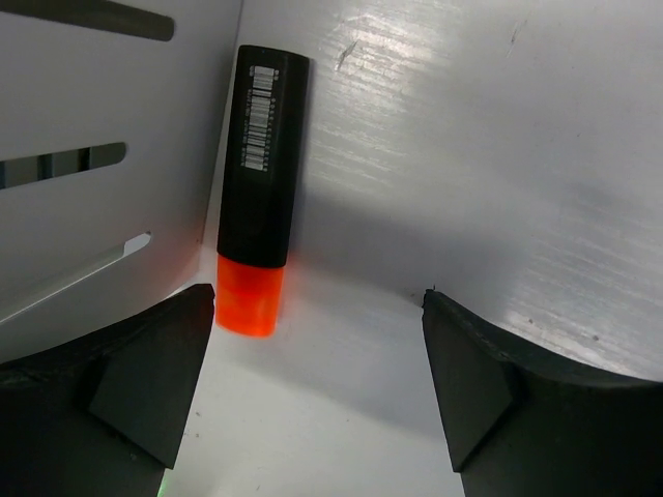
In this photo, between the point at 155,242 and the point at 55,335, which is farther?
the point at 155,242

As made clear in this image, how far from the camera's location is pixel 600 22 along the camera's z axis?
0.112m

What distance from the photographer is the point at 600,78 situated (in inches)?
4.57

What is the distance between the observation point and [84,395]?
7.5 centimetres

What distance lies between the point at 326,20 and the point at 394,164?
5.1cm

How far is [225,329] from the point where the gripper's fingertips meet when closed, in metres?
0.045

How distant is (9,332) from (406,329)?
0.125 metres

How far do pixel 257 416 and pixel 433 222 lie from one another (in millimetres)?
130

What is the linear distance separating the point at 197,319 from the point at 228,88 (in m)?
0.082

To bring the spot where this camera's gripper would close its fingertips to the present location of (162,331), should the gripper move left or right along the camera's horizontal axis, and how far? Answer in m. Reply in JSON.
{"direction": "left", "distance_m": 0.039}

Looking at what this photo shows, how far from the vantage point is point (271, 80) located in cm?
12.7

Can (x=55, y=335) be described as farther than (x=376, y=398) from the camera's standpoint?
No

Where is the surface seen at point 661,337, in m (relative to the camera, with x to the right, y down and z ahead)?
(0.112, 0.029, 0.136)

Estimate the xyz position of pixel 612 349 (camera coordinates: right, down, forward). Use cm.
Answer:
(9.9, 3.4, 14.2)

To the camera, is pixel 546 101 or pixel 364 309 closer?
pixel 546 101

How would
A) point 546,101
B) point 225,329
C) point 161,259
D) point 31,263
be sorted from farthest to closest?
point 225,329 → point 161,259 → point 546,101 → point 31,263

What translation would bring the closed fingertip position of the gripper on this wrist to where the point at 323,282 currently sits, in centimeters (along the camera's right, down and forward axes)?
(0.3, -0.5, 1.4)

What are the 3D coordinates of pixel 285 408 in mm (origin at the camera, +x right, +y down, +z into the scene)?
(-22, 74, 193)

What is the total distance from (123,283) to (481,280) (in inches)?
4.80

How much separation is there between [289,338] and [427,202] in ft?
0.274

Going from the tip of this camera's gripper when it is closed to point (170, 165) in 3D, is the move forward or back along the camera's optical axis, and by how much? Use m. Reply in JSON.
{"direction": "back", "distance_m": 0.020}

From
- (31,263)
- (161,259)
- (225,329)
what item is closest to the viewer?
(31,263)

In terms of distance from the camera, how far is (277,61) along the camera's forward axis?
0.411 feet

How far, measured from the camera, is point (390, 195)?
0.144 meters

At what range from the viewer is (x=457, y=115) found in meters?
0.129

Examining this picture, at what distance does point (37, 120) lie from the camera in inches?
3.19

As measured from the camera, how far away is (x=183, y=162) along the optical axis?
0.136m
